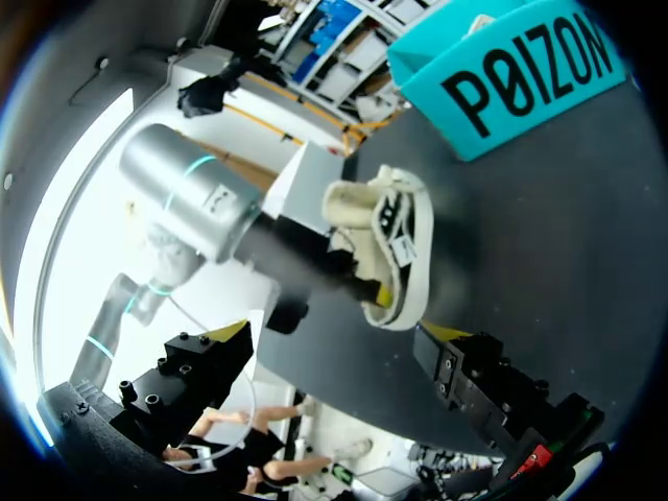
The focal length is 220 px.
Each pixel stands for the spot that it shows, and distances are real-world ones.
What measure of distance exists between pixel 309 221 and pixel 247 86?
6.840 ft

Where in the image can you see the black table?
[553, 261]

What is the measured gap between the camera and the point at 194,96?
1.065m

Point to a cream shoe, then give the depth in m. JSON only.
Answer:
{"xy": [391, 245], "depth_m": 0.257}

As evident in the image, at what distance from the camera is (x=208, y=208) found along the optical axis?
0.175 m

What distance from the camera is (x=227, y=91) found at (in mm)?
1484

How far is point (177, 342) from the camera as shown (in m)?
0.065

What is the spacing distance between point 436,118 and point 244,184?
241mm

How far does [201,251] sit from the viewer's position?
19.1 cm

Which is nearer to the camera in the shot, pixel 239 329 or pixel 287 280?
pixel 239 329

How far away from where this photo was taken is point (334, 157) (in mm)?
677

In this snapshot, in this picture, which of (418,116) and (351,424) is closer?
(418,116)

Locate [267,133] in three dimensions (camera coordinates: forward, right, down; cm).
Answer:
(200.1, -70.2, -118.5)

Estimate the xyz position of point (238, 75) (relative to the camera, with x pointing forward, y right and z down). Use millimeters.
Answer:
(1446, -902, -1599)

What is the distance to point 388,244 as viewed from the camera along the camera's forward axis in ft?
0.834

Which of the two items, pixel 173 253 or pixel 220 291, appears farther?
pixel 220 291

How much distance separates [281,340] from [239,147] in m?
1.887

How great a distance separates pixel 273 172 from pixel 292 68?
136.0 centimetres

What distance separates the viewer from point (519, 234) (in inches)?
7.07
